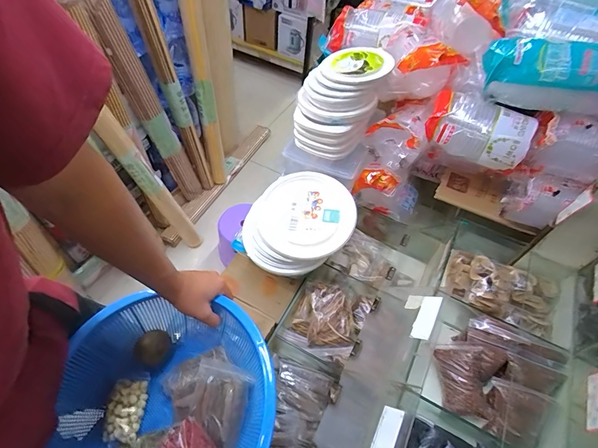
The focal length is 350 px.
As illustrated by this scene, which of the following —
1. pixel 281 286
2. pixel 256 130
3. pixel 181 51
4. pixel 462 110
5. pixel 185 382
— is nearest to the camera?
pixel 185 382

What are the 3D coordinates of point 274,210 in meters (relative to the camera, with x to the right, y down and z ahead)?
(-0.057, -0.031, 0.794)

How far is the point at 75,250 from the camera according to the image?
1358 millimetres

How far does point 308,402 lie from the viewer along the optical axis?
67.5 cm

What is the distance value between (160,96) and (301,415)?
121.1 centimetres

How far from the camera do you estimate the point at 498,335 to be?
60.9cm

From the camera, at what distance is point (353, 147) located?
0.829 m

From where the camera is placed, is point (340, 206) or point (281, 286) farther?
point (281, 286)

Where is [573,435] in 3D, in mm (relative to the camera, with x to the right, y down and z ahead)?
(424, 327, 535)

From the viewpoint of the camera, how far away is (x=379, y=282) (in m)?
0.830

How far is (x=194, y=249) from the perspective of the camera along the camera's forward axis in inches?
61.71

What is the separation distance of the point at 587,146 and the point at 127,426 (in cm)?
91.2

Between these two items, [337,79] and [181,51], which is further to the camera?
[181,51]

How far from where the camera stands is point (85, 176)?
1.151ft

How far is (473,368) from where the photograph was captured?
2.022ft

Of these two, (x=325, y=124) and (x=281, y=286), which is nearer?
(x=325, y=124)

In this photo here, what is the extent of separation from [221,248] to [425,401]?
3.311 ft

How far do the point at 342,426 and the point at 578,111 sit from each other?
2.323 ft

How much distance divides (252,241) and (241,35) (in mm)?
1955

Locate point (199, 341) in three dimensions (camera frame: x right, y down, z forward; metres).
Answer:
(-0.193, 0.228, 0.674)

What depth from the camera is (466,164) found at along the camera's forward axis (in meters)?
0.817

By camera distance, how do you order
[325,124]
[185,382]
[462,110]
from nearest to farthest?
1. [185,382]
2. [462,110]
3. [325,124]

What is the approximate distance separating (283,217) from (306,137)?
0.625ft
